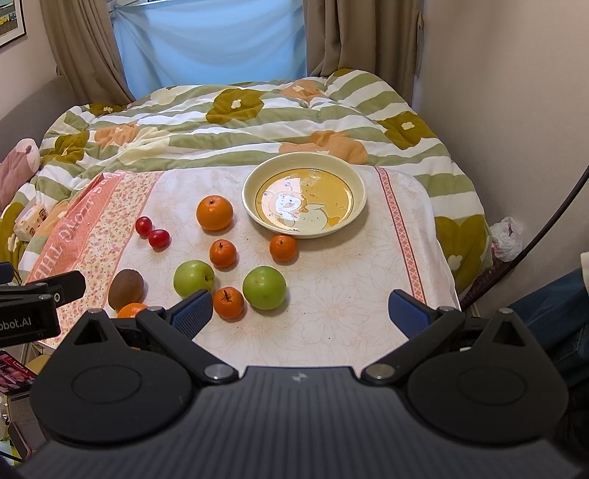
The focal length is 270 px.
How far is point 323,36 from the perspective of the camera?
1.11m

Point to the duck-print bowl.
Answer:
(254, 206)

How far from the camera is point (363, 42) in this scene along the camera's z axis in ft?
3.64

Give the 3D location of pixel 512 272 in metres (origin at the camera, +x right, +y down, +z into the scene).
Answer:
(0.743, 0.157, 0.730)

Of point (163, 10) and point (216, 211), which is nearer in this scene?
point (216, 211)

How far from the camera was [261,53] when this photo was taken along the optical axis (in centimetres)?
135.2

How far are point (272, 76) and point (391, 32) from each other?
0.73 meters

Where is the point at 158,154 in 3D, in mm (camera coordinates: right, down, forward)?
(-516, -264, 895)

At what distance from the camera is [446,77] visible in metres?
1.00

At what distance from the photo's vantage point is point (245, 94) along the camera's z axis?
41.04 inches

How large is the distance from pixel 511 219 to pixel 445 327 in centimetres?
95.2

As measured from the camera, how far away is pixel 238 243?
40.2cm

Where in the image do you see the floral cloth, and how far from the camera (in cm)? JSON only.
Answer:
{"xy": [342, 306], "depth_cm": 33.2}

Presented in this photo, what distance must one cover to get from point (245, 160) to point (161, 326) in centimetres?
79.6

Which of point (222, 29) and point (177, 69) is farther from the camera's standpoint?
point (177, 69)

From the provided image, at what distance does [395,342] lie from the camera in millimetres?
294

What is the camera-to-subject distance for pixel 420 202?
428 millimetres

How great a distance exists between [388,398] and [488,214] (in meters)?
1.12

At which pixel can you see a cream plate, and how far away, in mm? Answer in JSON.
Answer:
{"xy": [359, 206], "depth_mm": 407}

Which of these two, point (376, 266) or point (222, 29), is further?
point (222, 29)
